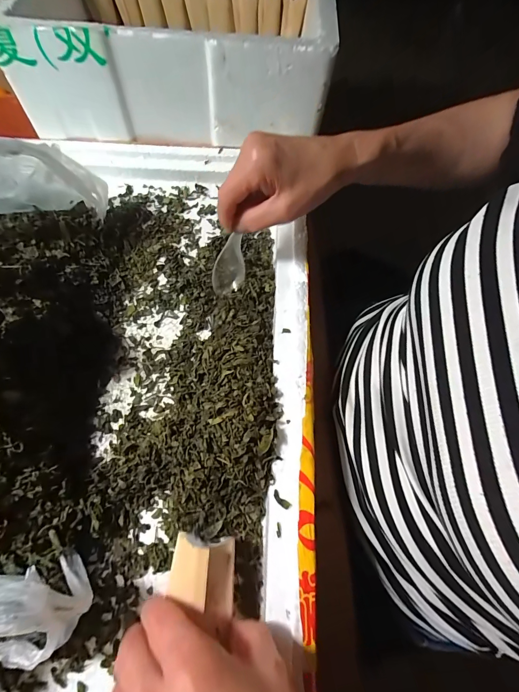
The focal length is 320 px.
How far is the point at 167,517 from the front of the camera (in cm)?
26.0

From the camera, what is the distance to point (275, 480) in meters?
0.26

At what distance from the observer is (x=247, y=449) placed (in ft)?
0.83

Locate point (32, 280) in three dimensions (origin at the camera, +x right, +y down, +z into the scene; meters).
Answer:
(-0.199, -0.058, 0.265)

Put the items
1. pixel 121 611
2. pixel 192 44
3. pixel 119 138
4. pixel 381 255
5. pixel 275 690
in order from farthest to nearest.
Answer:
pixel 381 255, pixel 119 138, pixel 192 44, pixel 121 611, pixel 275 690

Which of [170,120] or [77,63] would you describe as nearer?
[77,63]

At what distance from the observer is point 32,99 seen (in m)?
0.34

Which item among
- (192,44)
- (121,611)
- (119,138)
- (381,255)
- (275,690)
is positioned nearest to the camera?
(275,690)

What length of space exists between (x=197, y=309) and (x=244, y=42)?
0.27 meters

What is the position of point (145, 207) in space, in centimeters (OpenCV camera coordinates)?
(-14.5, -17.5, 38.4)

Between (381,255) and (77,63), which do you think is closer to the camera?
(77,63)

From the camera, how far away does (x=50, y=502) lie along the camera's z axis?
0.23 m

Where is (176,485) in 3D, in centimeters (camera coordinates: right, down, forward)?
(-6.9, 11.1, 26.5)

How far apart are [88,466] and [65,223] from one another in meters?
0.24

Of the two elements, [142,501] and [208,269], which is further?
[208,269]

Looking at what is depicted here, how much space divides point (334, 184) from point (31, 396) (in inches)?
11.57

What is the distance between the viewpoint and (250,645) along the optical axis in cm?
19.3

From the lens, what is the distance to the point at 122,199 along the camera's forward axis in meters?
0.39

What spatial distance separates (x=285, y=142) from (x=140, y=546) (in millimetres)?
325

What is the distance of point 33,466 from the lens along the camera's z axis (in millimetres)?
231

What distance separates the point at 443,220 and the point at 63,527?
3.023ft

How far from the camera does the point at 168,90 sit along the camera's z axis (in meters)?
0.35

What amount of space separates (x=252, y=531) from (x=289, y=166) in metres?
0.28
